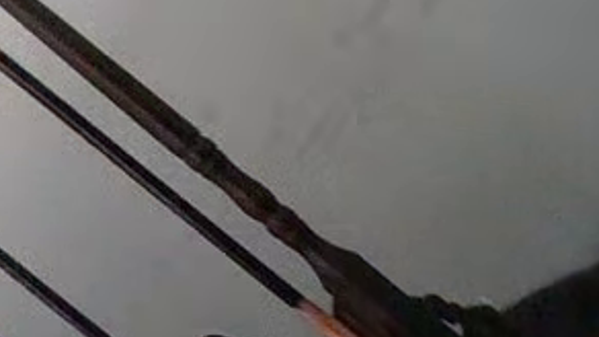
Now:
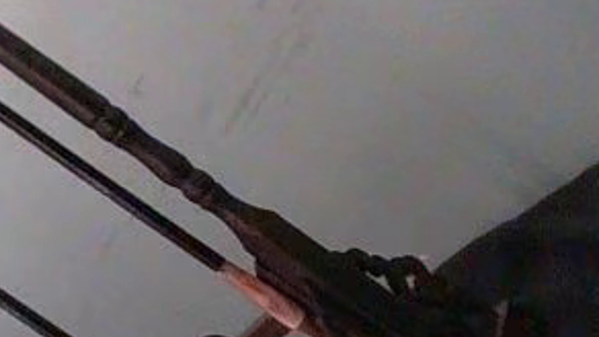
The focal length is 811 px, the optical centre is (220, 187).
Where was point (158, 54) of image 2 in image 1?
[237, 80]
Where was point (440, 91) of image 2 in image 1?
[521, 136]
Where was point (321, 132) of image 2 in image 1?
[394, 168]
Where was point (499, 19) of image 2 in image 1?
[590, 69]
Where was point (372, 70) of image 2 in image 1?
[453, 111]
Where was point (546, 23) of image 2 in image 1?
out of view
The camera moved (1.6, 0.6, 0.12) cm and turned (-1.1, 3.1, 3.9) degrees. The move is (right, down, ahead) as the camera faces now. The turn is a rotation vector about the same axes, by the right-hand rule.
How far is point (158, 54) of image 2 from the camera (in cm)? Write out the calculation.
In image 1: (237, 80)
Lens distortion: small
With the camera's turn undone = (237, 80) rotated by (1.1, -3.1, -3.9) degrees = (185, 65)
Parallax in x = 185 - 158 = 27 px
Pixels from centre = 185 - 220 = -35 px
Depth = (focal length * move right - pixels from centre * move ahead) / parallax = (811 * 1.6 - (-35) * 0.12) / 27 = (1297.6 - (-4.2)) / 27 = 1301.8 / 27 = 48.2 cm
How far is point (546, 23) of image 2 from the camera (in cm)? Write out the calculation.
In image 1: out of view, so can't triangulate
Estimated depth ~ 37.4 cm
